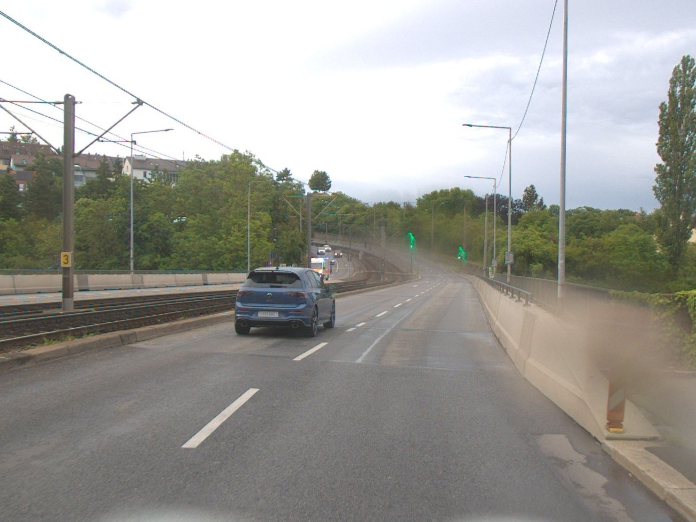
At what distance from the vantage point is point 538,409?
27.6 ft

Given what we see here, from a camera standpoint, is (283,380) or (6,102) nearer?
(283,380)

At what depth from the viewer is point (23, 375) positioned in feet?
31.6

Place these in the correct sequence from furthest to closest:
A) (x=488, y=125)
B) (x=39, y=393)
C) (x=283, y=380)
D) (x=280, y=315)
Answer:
(x=488, y=125), (x=280, y=315), (x=283, y=380), (x=39, y=393)

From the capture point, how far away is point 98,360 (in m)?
11.4

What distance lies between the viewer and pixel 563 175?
22675 millimetres

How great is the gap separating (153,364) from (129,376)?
1.28 m

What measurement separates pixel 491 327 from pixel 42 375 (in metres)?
12.2

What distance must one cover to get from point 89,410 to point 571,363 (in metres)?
5.35

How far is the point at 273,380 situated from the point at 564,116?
15.8m

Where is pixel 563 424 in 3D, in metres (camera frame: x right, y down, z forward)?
(2.12, 1.54, 7.45)

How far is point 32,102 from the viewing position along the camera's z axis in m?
21.3

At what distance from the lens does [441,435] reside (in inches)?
275

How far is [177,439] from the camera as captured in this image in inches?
257

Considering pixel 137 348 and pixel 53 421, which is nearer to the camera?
pixel 53 421

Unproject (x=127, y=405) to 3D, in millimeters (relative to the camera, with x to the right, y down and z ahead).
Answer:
(-2300, 1443, 7919)

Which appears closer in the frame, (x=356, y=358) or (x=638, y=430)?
(x=638, y=430)

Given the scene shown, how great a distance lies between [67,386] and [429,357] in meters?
6.20

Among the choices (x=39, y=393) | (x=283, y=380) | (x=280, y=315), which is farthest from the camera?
(x=280, y=315)

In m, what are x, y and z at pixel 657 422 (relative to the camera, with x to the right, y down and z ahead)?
(2.84, 1.41, 6.91)

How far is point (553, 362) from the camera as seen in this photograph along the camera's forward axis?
9.70 metres

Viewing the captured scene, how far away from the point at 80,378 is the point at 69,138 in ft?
44.0

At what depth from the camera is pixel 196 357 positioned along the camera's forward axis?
39.8 feet
